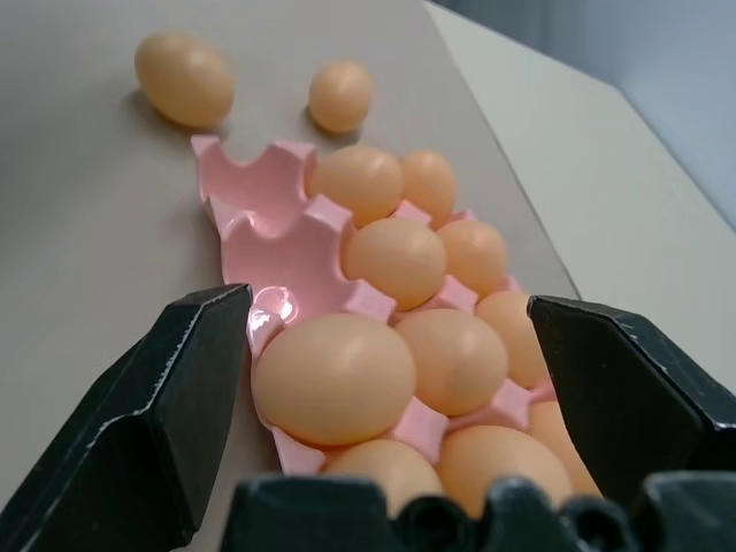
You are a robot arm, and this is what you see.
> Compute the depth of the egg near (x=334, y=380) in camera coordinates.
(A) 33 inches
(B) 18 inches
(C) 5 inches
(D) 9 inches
C
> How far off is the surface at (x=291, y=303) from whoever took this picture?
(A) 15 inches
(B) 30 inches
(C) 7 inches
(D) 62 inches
C
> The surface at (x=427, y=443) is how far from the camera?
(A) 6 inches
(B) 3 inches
A
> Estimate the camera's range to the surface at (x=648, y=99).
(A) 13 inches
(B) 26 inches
B
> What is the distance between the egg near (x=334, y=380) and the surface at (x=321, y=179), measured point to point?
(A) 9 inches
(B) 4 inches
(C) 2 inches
B
